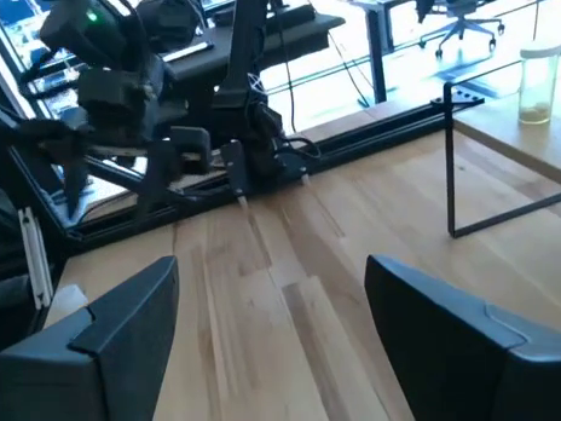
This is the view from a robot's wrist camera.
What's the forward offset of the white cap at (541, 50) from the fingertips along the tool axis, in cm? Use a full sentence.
Counting only the direction the gripper points, the white cap at (541, 50) is ahead of the jaw tips by 21.5 cm.
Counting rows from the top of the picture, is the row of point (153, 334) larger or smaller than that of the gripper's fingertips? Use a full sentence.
The row number is larger for point (153, 334).
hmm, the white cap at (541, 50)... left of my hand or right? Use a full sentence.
For alignment with the white cap at (541, 50), the direction of travel is right.
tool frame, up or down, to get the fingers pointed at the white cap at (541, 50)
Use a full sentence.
To aim directly at the white cap at (541, 50), the end effector must shift, in its own frame, up.
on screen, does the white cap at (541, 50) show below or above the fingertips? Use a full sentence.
The white cap at (541, 50) appears above the fingertips in the picture.
